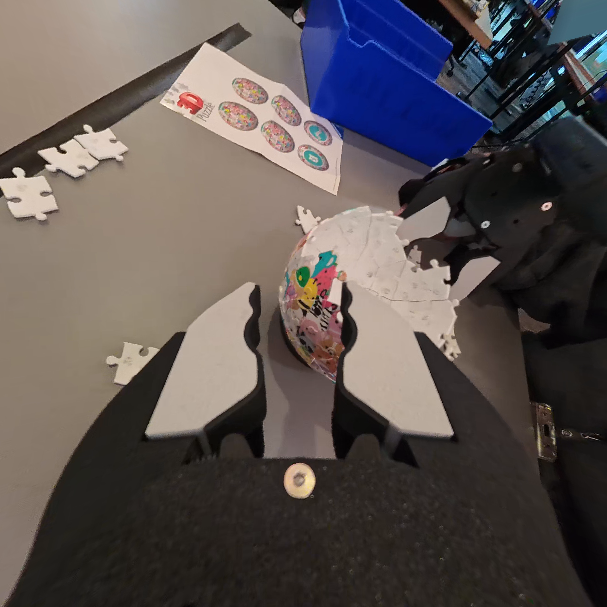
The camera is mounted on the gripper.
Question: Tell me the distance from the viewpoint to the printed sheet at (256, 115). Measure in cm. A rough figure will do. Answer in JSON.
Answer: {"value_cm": 31}

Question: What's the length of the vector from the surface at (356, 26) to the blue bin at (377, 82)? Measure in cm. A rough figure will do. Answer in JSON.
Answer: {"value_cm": 21}

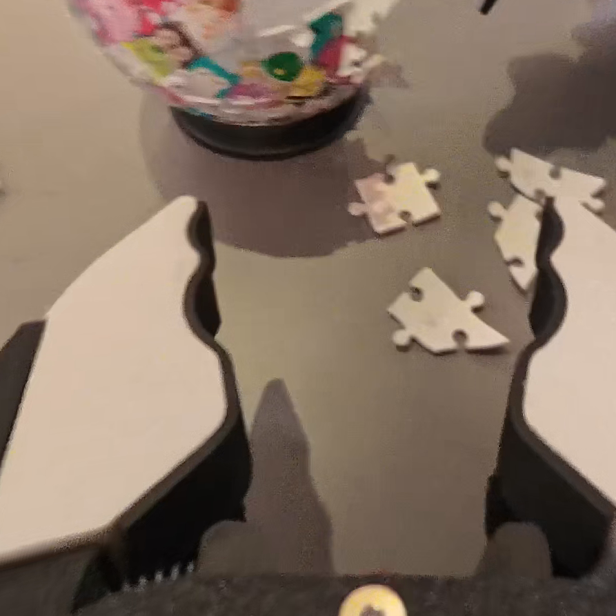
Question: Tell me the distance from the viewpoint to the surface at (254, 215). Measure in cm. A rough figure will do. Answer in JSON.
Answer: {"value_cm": 22}

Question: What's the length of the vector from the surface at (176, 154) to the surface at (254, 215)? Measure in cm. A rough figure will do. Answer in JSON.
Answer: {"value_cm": 5}

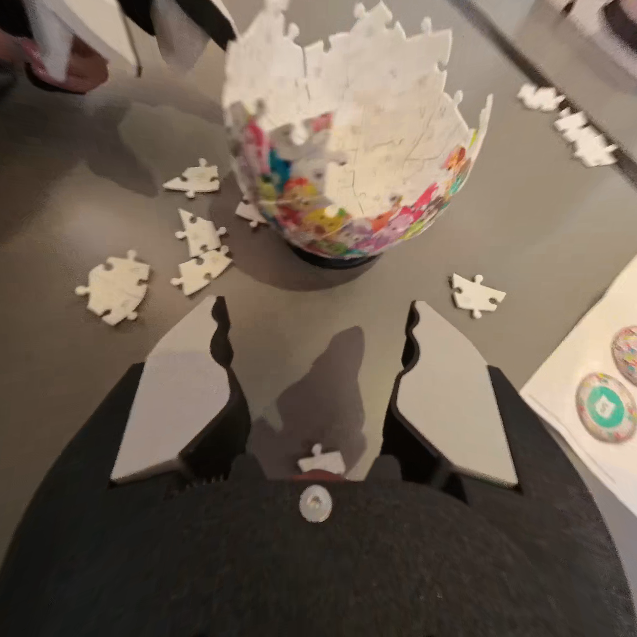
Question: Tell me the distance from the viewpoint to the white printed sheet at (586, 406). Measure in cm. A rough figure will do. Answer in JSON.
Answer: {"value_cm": 18}

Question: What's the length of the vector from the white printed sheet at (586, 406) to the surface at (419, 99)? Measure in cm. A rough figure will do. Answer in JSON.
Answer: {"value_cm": 23}

